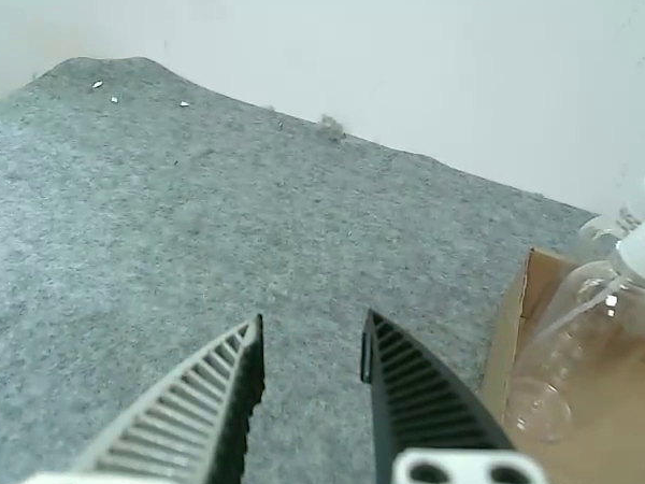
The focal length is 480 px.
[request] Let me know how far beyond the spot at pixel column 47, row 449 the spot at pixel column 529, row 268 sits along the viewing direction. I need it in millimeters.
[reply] 84 mm
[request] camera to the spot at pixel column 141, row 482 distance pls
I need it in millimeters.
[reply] 72 mm
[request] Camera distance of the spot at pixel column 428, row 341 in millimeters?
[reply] 276 mm
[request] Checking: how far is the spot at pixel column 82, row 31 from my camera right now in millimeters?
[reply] 556 mm
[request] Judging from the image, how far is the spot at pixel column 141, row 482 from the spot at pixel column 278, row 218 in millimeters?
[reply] 278 mm
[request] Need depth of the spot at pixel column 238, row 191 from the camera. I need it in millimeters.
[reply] 363 mm
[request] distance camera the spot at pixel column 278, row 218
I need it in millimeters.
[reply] 344 mm
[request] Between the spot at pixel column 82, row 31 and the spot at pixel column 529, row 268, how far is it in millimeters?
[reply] 539 mm
